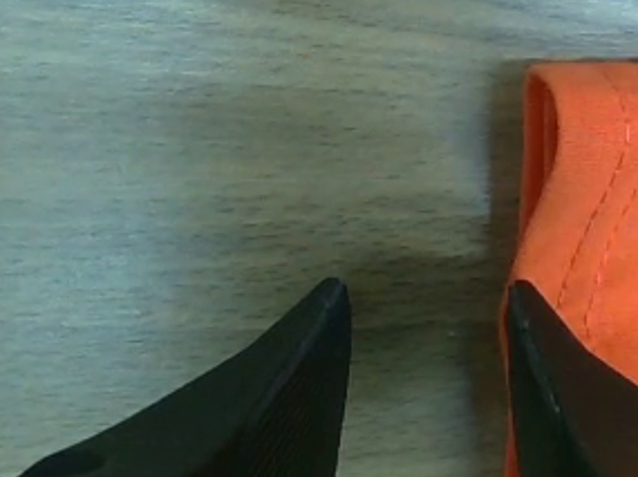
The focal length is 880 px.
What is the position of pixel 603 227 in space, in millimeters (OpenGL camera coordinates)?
(50, 2, -149)

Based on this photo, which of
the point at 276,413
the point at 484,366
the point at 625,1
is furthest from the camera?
the point at 484,366

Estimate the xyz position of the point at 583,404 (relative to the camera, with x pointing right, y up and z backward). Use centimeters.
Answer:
(2.7, -1.7, -8.8)

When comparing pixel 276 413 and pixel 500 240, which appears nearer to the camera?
pixel 276 413

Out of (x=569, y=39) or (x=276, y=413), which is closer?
(x=276, y=413)

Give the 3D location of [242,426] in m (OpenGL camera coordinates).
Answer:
(-0.007, -0.018, -0.088)

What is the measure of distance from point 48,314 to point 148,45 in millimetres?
48

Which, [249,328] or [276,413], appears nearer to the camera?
[276,413]

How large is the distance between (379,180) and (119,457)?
0.079 meters

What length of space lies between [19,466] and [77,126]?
0.062 m

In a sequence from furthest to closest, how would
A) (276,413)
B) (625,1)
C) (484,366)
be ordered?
(484,366) > (625,1) > (276,413)

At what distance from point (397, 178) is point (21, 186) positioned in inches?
2.36

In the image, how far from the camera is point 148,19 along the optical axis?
13.9 centimetres

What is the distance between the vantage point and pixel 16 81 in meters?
0.142

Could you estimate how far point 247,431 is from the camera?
8.7cm

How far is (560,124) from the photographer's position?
0.141 m

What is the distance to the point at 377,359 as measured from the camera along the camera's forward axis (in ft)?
0.522

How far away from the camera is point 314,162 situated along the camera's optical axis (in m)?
0.147

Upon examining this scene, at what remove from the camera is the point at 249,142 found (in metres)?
0.146

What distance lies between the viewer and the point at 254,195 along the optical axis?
14.9 centimetres

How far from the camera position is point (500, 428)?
6.48 inches

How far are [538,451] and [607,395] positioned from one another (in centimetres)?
1.0

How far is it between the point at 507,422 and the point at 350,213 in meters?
0.051
